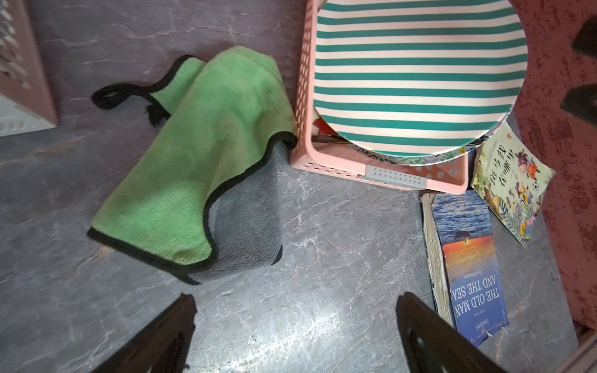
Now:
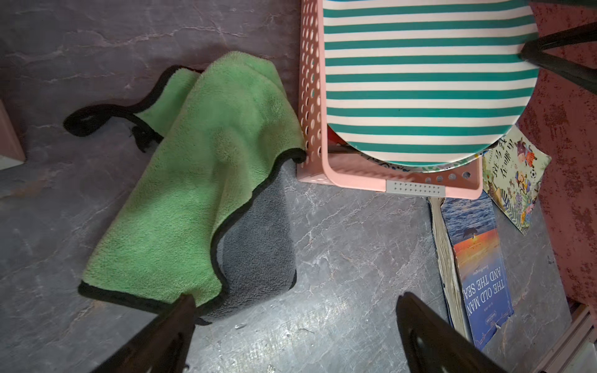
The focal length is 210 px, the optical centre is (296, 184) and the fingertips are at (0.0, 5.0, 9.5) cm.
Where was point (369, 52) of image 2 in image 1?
[362, 54]
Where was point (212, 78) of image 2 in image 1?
[217, 65]
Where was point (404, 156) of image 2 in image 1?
[391, 147]
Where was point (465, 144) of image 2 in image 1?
[451, 138]
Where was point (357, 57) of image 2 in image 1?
[350, 58]
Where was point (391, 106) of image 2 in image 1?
[380, 102]
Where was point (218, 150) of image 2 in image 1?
[218, 129]
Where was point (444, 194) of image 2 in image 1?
[426, 185]
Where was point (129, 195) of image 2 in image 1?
[138, 161]
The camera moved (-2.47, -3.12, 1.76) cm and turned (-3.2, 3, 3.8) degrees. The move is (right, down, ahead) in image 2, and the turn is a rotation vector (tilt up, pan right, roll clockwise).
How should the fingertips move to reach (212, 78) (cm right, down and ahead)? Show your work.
Same point in image 1: (217, 65)
Lens distortion: small, but non-square pixels can throw off triangulation
Estimated depth ≈ 18.7 cm
Right of the camera ≈ -7.5 cm
Down from the camera ≈ -8.9 cm
Offset = (right, down, depth) - fingertips = (-7.5, -8.9, 18.7) - (0.0, 5.0, 9.5) = (-7.5, -13.9, 9.2) cm
Between the fingers? no
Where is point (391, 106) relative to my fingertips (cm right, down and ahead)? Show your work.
Same point in image 1: (380, 102)
Lens distortion: small
Corrected for the turn = (380, 102) rotated by (3.2, -3, -3.8) degrees = (363, 85)
Disparity in x = 363 - 391 = -28 px
Pixels from centre = 363 - 296 = 67 px
Depth = (focal length * move right - pixels from centre * move ahead) / disparity = (210 * (-2.47) - 67 * 1.76) / (-28) = (-518.7 - 117.92) / (-28) = -636.62 / (-28) = 22.7 cm
Right of the camera ≈ 10.4 cm
Down from the camera ≈ -8.0 cm
Offset = (right, down, depth) - fingertips = (10.4, -8.0, 22.7) - (0.0, 5.0, 9.5) = (10.4, -13.0, 13.2) cm
Between the fingers? no
